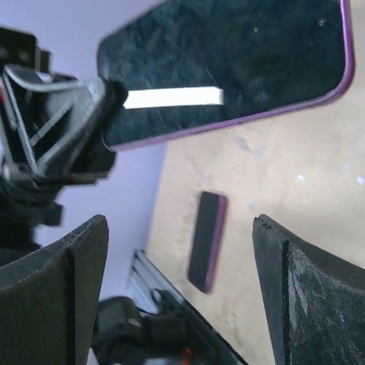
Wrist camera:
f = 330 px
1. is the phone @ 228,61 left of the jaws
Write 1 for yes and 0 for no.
0
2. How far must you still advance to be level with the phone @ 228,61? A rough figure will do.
About 2 in, forward only.
